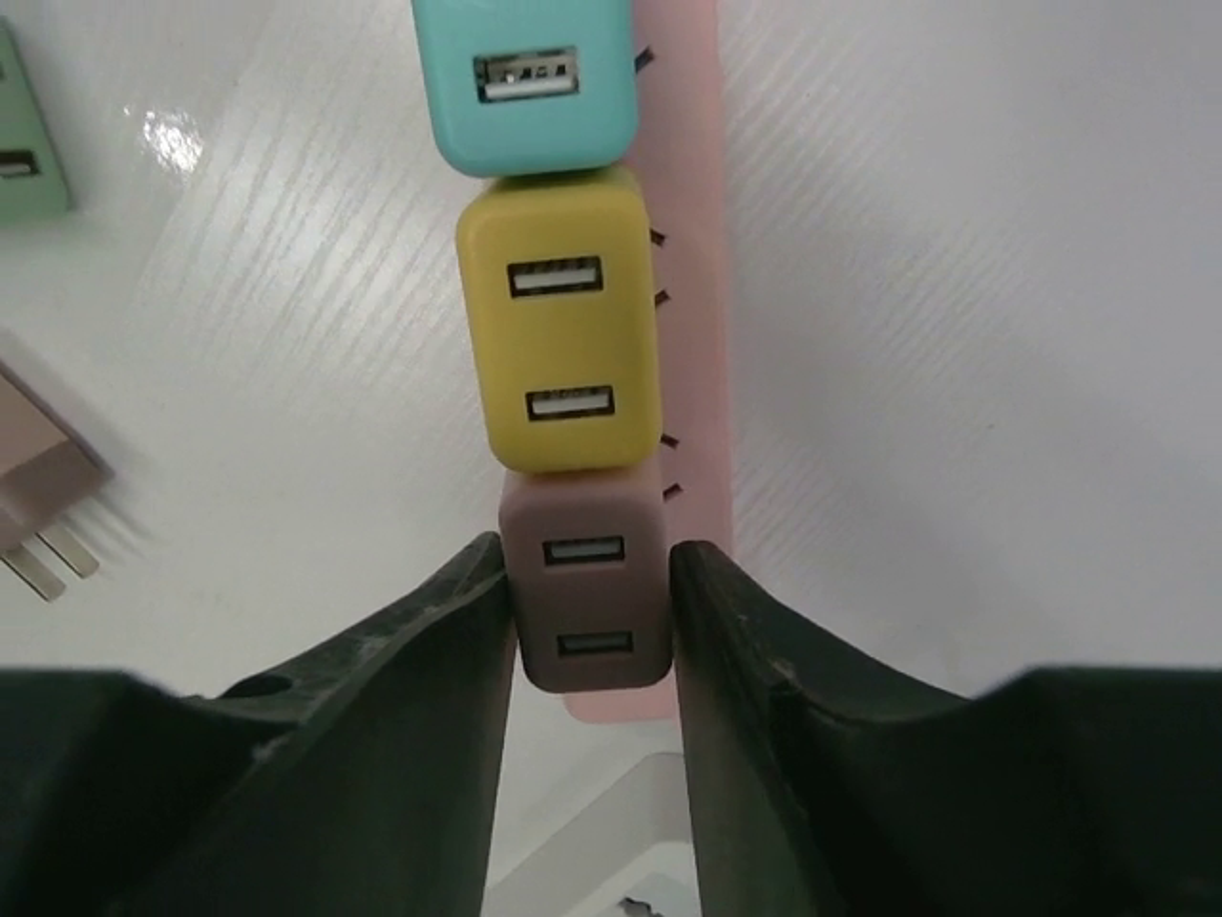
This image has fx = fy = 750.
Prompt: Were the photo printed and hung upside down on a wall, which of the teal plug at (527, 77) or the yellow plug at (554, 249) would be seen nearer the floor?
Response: the teal plug

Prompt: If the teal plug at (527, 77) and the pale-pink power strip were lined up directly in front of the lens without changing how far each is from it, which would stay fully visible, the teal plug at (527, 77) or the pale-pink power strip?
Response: the teal plug

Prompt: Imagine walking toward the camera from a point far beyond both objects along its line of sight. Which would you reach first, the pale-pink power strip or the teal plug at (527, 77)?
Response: the pale-pink power strip

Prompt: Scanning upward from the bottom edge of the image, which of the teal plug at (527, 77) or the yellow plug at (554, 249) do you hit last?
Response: the teal plug

